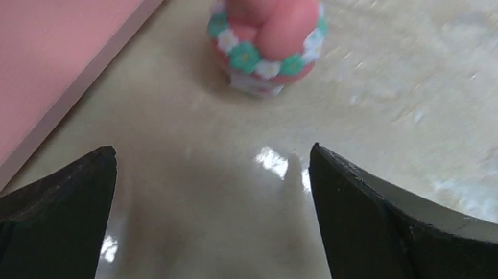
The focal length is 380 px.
> Is the gap between the fingertips and the pink toy @ (268,27) smaller than 9.1 cm?
[A] No [B] Yes
[B] Yes
